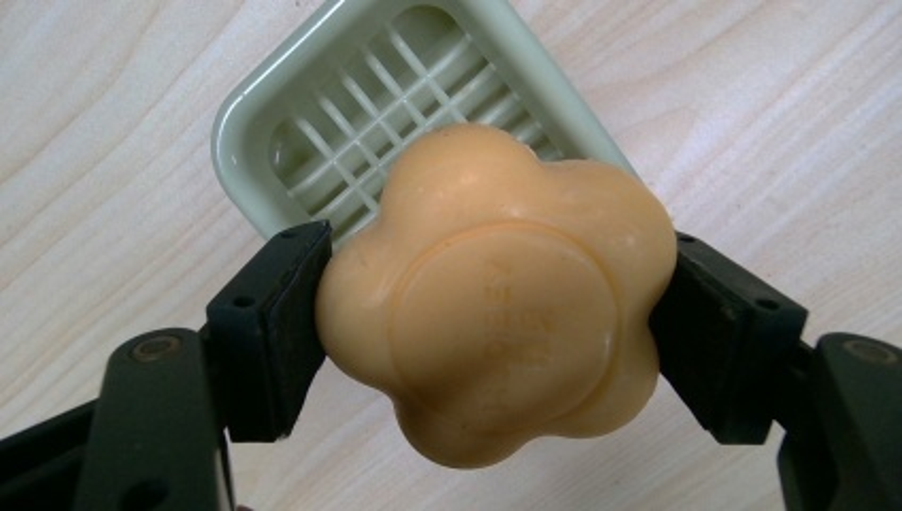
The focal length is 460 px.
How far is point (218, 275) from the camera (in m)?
0.158
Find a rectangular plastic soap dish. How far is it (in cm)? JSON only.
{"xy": [396, 69], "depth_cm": 13.1}
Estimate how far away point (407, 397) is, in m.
0.081
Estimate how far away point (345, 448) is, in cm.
17.0
